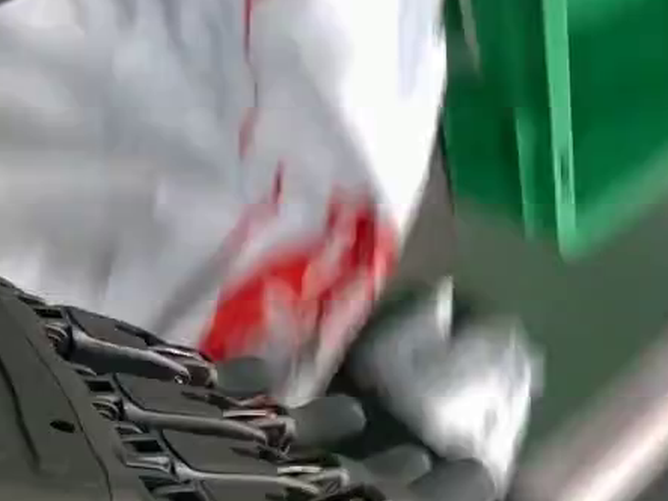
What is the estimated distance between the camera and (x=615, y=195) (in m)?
0.43

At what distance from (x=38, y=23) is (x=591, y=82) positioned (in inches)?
15.39

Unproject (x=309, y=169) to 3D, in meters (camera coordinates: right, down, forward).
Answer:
(-0.014, -0.046, 0.376)

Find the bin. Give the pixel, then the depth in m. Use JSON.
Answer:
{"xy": [634, 58], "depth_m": 0.514}

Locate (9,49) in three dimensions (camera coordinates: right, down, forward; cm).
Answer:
(-13.1, -8.2, 26.4)

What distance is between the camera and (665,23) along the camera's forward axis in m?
0.53

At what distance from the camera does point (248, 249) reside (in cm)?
36.8

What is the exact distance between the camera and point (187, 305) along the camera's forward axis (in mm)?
356

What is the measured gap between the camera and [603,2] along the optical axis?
1.559ft

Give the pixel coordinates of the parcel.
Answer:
(198, 133)

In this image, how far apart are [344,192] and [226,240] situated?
82mm

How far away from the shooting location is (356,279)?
1.403 ft

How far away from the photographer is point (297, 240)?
1.274 ft

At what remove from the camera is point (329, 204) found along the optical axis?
0.39m
